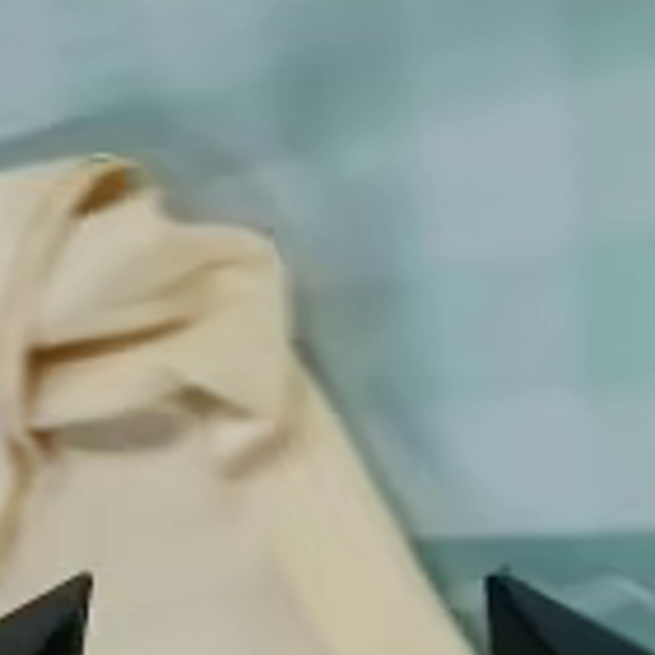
<question>Which is farther away in this picture, the spot at (638, 188) or the spot at (81, 174)?</question>
<answer>The spot at (81, 174).</answer>
<question>Give the depth of the spot at (397, 578) relative to the camera. Give it in cm. Don't use digits.</question>
<answer>Thirty-one centimetres.</answer>
<question>Find the distance between the spot at (206, 629) and the camera. Give it in cm. Don't use digits.</question>
<answer>Thirty-five centimetres.</answer>
<question>The spot at (20, 11) — depth (cm)? Don't use digits.</question>
<answer>Thirty-four centimetres.</answer>
<question>Distance from camera to the spot at (67, 16): does it exceed 83 centimetres? Reply YES or NO.</question>
<answer>NO.</answer>
<question>How far apart, point to point, are the spot at (85, 150) and the spot at (67, 16) (cm)? Don't use digits.</question>
<answer>Four centimetres.</answer>
<question>The spot at (85, 150): less than 16 centimetres from camera? Reply YES or NO.</question>
<answer>NO.</answer>
